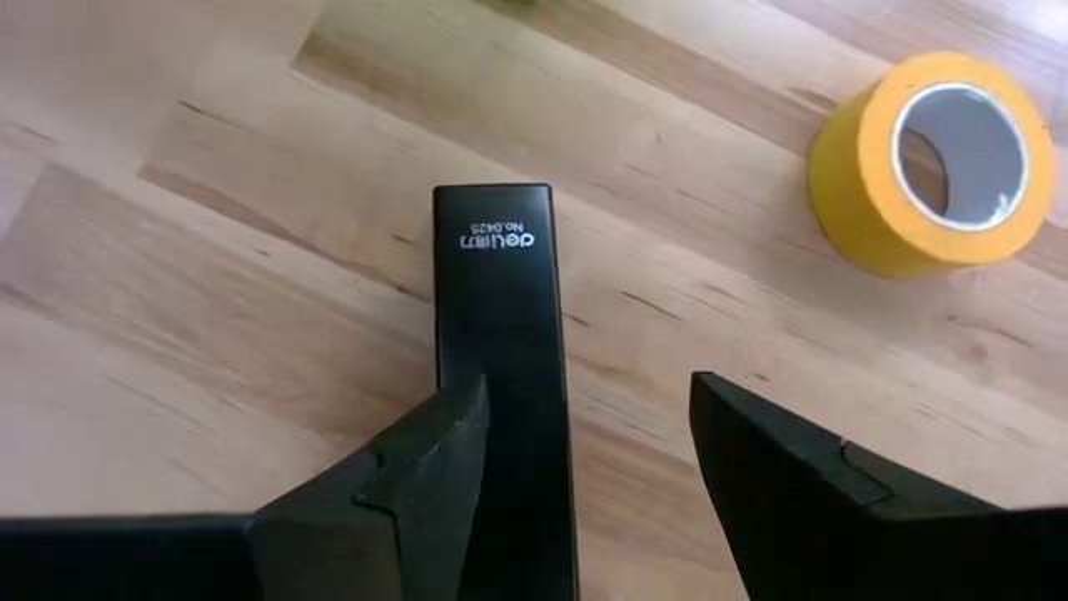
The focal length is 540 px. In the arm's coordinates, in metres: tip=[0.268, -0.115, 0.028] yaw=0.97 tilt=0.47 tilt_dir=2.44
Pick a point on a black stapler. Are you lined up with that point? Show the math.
Black stapler: pixel (499, 334)
Where the gripper would land: (572, 383)
Gap right in the image: about -0.020 m
Gap up in the image: about 0.012 m
Image right, in the arm's axes = (cos(yaw), sin(yaw)) = (cos(0.97), sin(0.97)) = (0.565, 0.825)
Image up, in the arm's axes = (-sin(yaw), cos(yaw)) = (-0.825, 0.565)
Move = gap right * image right + gap up * image up = -0.020 * (0.565, 0.825) + 0.012 * (-0.825, 0.565) = (-0.021, -0.010) m
New position = tip + move = (0.268, -0.115) + (-0.021, -0.010) = (0.247, -0.125) m
Distance to move = sqrt((-0.021)^2 + (-0.010)^2) = 0.023 m
Lined up (within 0.02 m)? 0.023 >= 0.02, so no
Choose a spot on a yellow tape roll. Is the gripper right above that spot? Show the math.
Yellow tape roll: pixel (935, 159)
Where the gripper would land: (572, 383)
Gap right in the image: about 0.120 m
Gap up in the image: about 0.071 m
Image right, in the arm's axes = (cos(yaw), sin(yaw)) = (cos(0.97), sin(0.97)) = (0.565, 0.825)
Image up, in the arm's axes = (-sin(yaw), cos(yaw)) = (-0.825, 0.565)
Move = gap right * image right + gap up * image up = 0.120 * (0.565, 0.825) + 0.071 * (-0.825, 0.565) = (0.009, 0.139) m
New position = tip + move = (0.268, -0.115) + (0.009, 0.139) = (0.277, 0.024) m
Distance to move = sqrt(0.009^2 + 0.139^2) = 0.139 m
Lined up (within 0.02 m)? 0.139 >= 0.02, so no
